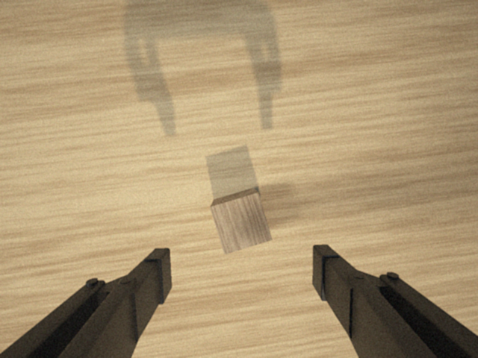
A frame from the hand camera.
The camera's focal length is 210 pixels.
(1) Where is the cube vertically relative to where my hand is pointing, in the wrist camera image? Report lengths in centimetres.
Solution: In the tool frame, the cube's up/down displacement from the approach line is 1.0 cm up.
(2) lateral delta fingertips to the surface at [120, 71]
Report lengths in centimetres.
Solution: Laterally, the surface at [120, 71] lies away from the gripper tips by 12.6 cm to the left.
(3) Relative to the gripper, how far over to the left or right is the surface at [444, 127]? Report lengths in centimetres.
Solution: With respect to the gripper tips, the lateral displacement of the surface at [444, 127] is 23.1 cm to the right.
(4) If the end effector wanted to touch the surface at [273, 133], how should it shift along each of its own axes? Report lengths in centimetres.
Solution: Relative to the jaws and in their own frame, the surface at [273, 133] is 3.6 cm to the right, 9.4 cm up and 11.3 cm forward.
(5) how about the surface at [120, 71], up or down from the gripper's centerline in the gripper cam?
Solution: As shown by the wrist cam, the gripper reaches the surface at [120, 71] in aim by moving up.
